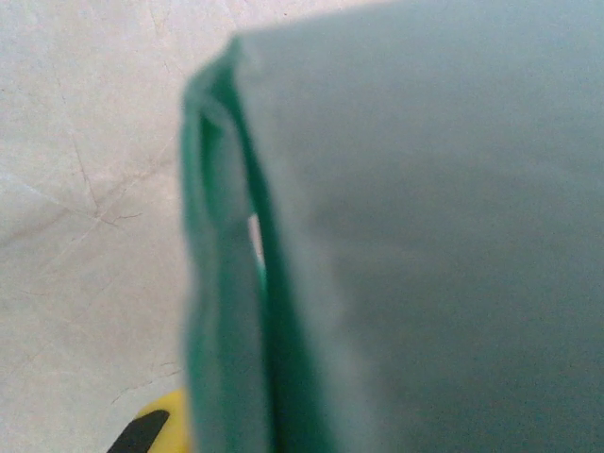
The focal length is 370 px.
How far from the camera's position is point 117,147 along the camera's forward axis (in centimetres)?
13.6

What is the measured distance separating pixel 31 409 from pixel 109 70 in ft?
0.38

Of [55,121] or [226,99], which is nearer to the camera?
[55,121]

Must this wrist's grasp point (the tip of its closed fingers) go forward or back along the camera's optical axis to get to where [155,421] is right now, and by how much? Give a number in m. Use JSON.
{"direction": "back", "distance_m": 0.034}

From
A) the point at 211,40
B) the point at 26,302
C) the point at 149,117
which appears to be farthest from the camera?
the point at 211,40

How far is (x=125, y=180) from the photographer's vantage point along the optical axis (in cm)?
13.8

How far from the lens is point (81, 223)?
0.415 feet

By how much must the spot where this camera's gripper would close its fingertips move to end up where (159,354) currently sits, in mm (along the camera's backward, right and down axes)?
(-54, -55, 15)

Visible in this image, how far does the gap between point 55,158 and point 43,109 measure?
0.052 ft

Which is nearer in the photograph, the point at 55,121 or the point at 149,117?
the point at 55,121

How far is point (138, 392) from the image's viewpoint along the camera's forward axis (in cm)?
14.0

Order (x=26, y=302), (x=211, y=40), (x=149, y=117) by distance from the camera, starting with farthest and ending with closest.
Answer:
(x=211, y=40)
(x=149, y=117)
(x=26, y=302)

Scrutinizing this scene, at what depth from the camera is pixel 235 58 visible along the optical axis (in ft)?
0.58

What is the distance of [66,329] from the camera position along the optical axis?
12.3 centimetres

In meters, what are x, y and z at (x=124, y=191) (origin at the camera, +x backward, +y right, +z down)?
(-0.137, -0.064, -0.014)

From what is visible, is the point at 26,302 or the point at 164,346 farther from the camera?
the point at 164,346

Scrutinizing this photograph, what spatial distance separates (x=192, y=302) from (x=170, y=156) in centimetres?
6.1

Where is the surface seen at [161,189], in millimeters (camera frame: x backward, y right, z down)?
(-149, -54, -15)

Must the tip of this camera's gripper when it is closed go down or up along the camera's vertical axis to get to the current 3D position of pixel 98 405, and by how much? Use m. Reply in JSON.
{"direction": "down", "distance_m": 0.028}

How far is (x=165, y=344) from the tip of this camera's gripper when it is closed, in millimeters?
78

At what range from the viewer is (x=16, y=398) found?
112 millimetres

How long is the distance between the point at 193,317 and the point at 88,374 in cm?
4.1

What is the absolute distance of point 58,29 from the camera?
0.12 metres

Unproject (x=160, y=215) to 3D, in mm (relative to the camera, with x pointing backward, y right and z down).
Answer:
(-148, -54, -5)

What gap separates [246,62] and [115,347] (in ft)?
0.45

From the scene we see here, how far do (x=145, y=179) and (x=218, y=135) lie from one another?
3.5 cm

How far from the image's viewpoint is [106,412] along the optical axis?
0.430 ft
